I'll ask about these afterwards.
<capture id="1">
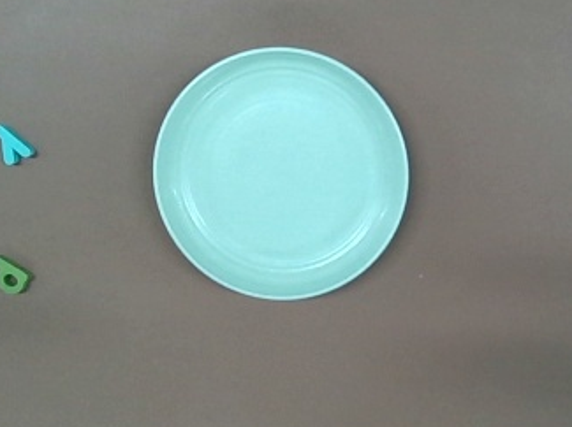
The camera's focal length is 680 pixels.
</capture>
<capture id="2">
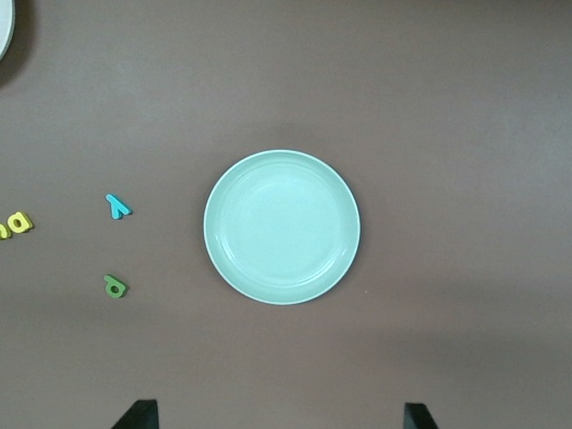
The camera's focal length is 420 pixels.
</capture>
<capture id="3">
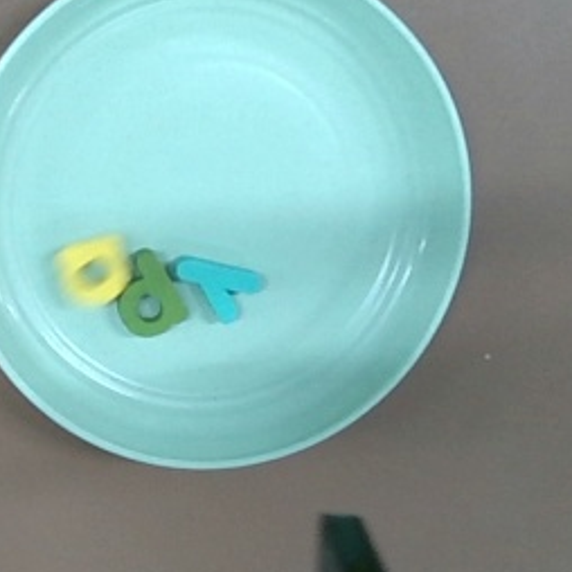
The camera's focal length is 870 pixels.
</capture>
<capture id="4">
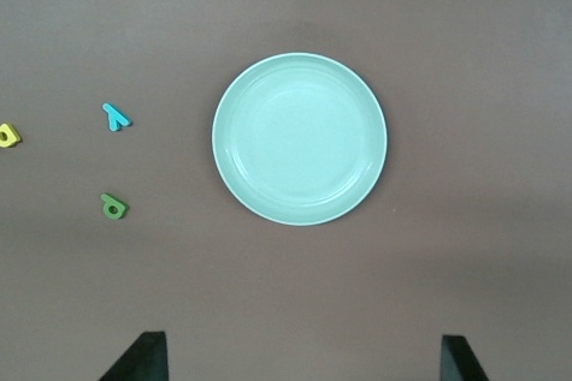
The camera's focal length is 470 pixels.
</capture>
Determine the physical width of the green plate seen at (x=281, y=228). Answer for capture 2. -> Approximately 7.9 in
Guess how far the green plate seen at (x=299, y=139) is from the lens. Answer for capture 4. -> Approximately 21.7 in
